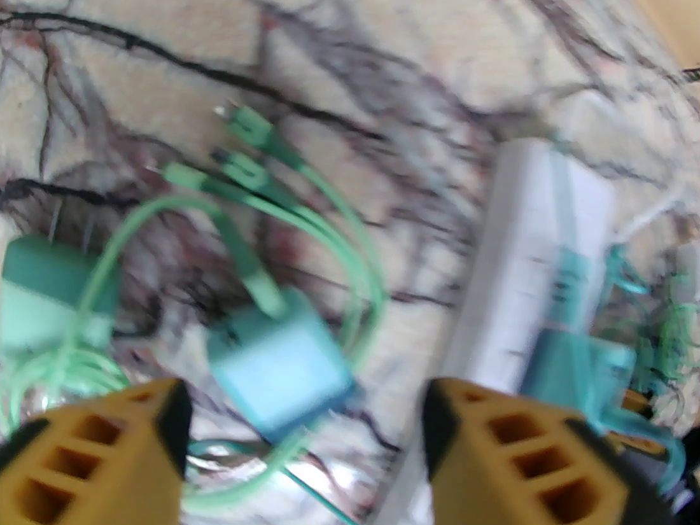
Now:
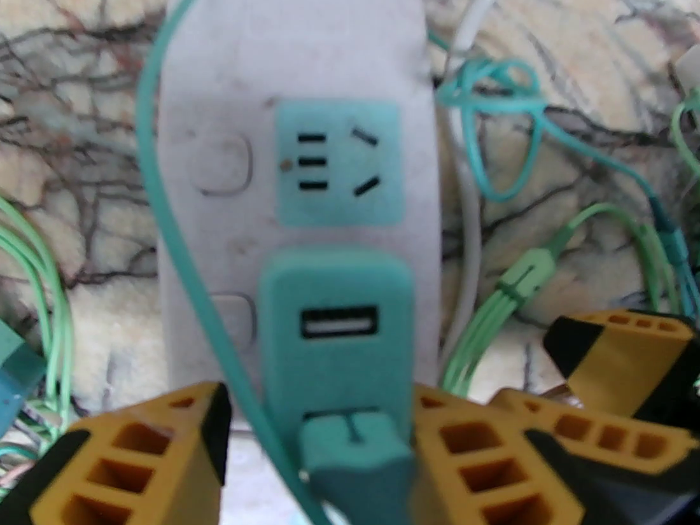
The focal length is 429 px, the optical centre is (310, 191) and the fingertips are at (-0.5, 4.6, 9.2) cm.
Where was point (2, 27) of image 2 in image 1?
[368, 30]
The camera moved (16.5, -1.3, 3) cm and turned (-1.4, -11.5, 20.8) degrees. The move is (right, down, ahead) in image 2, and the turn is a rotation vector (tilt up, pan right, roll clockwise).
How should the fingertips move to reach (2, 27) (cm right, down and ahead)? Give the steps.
Match in image 1: (368, 30)
Lens distortion: too large to triangulate
Depth ~ 13.5 cm
Right of the camera ~ -13.3 cm
Down from the camera ~ -7.1 cm
Offset = (right, down, depth) - fingertips = (-13.3, -7.1, 13.5) - (-0.5, 4.6, 9.2) = (-12.8, -11.7, 4.3) cm
Between the fingers? no
